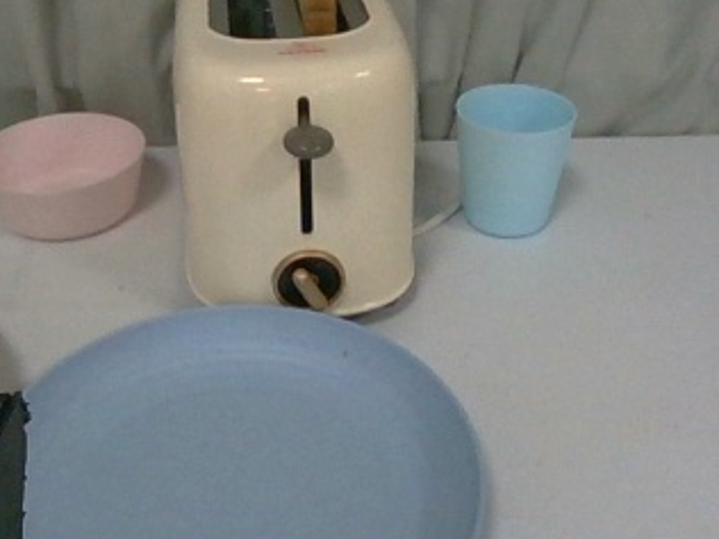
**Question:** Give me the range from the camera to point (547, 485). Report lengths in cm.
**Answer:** approximately 44 cm

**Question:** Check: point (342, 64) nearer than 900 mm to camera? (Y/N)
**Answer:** Y

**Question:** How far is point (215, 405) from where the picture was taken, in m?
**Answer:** approximately 0.46 m

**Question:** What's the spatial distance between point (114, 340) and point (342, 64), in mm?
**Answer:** approximately 187 mm

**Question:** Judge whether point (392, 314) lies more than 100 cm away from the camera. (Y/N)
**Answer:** N

